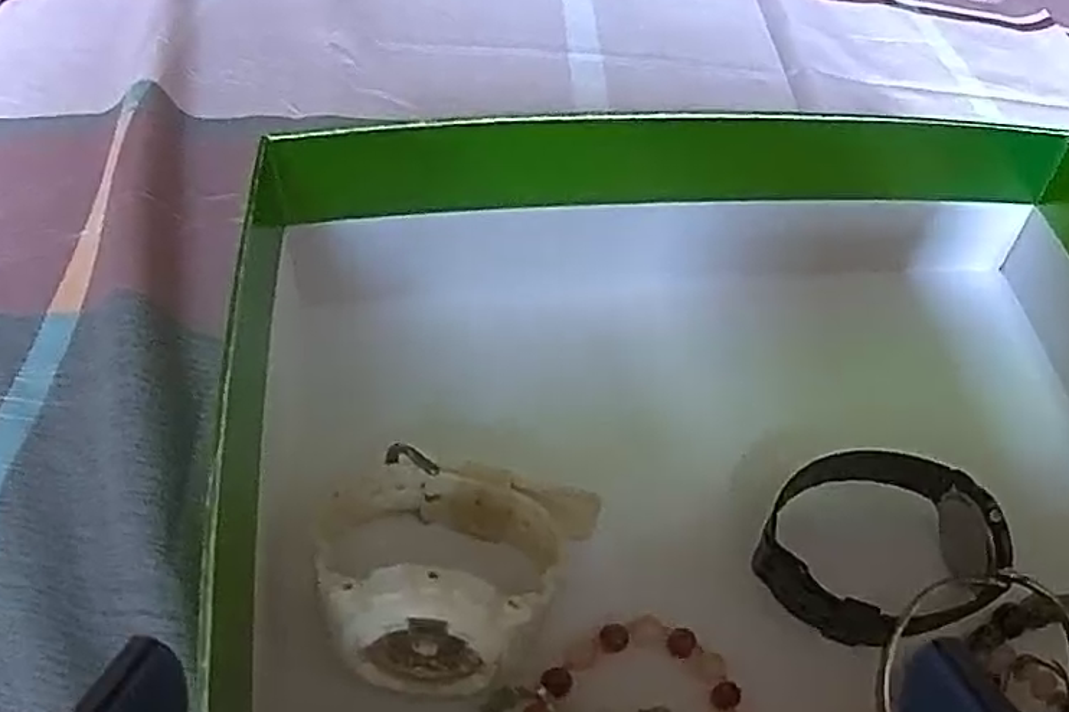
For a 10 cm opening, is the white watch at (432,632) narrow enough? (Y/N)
Y.
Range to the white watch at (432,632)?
Somewhere near 19.5 cm.
